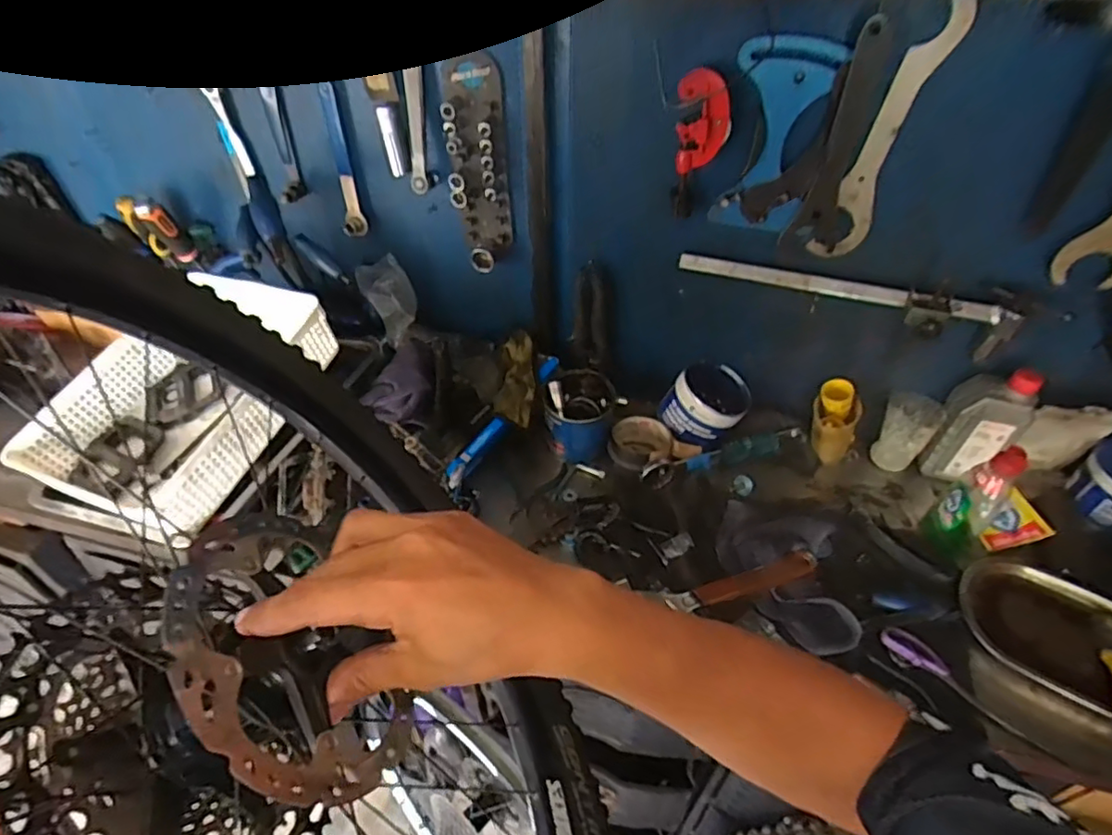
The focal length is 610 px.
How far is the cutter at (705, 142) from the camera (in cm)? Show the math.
Opposite edges: (696, 68), (688, 217)
Physical span across the view ~ 16.4 cm
Span in pixels = sqrt((696 - 688)**2 + (217 - 68)**2) = 149 px
Distance = focal length * physical span / span in pixels = 610 * 16.4 / 149 = 67.1 cm
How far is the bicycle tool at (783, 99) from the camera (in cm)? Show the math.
Opposite edges: (797, 34), (761, 229)
Physical span across the view ~ 21.6 cm
Span in pixels = sqrt((797 - 761)**2 + (229 - 34)**2) = 198 px
Distance = focal length * physical span / span in pixels = 610 * 21.6 / 198 = 66.5 cm
